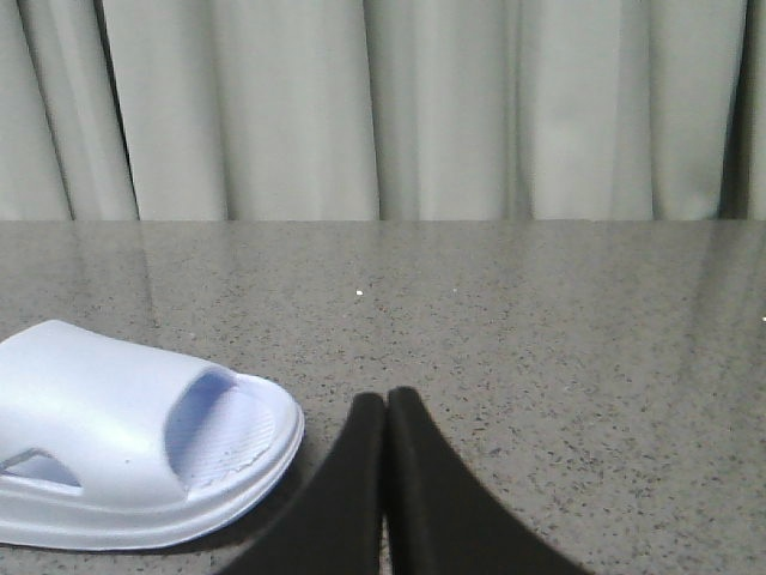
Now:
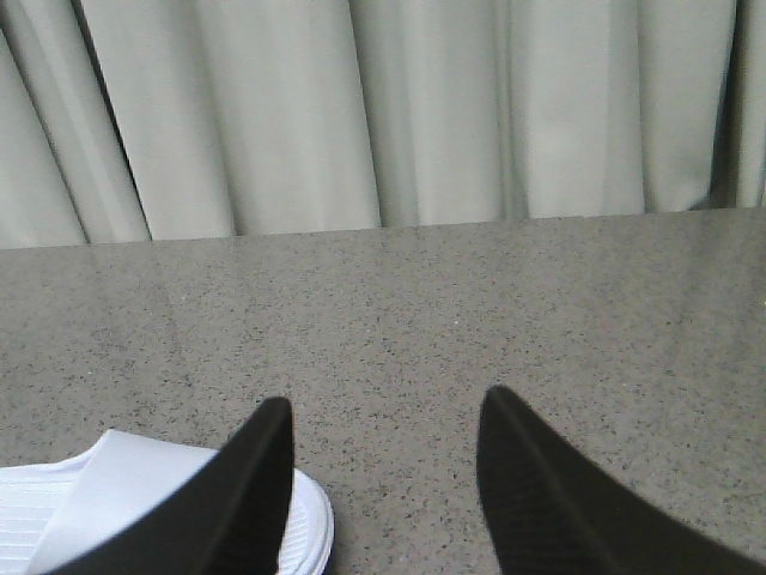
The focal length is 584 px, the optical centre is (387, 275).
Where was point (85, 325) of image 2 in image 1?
[54, 278]
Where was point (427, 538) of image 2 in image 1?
hidden
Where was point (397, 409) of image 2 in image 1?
[385, 355]
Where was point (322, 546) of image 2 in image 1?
[289, 440]
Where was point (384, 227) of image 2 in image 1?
[383, 219]
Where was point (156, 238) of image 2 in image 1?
[144, 219]
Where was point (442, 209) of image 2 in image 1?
[443, 204]
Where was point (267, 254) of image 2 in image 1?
[258, 235]
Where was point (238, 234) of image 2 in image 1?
[230, 218]
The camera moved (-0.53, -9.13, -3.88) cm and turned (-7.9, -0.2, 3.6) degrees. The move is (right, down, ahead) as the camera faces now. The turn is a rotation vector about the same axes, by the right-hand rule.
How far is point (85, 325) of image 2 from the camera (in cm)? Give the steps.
In image 1: (54, 278)
Lens distortion: small
With the camera's turn undone = (54, 278) rotated by (7.9, 0.2, -3.6) degrees = (53, 218)
Shift in y = 218 − 325 = -107 px
Pixels from centre = 218 − 275 = -57 px
Depth = (focal length × move down − pixels from centre × move ahead) / shift = (584 × (-9.13) − (-57) × (-3.88)) / (-107) = (-5331.92 − 221.16) / (-107) = -5553.08 / (-107) = 51.9 cm
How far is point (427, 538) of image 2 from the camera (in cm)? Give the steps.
In image 1: hidden, so can't triangulate
Depth ≈ 30.9 cm
